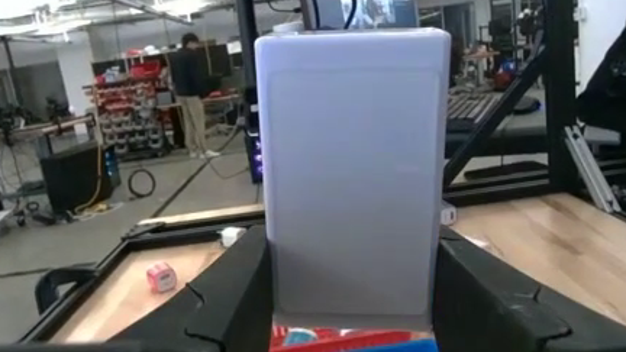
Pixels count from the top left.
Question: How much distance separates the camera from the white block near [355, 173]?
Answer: 9.2 centimetres from the camera.

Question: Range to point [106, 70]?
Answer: It's about 482.0 centimetres away.

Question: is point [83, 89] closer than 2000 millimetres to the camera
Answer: no

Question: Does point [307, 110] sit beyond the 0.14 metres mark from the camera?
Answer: no

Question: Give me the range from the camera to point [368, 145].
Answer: Around 9.0 centimetres.

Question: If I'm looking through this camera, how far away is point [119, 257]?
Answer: The depth is 74.1 centimetres.

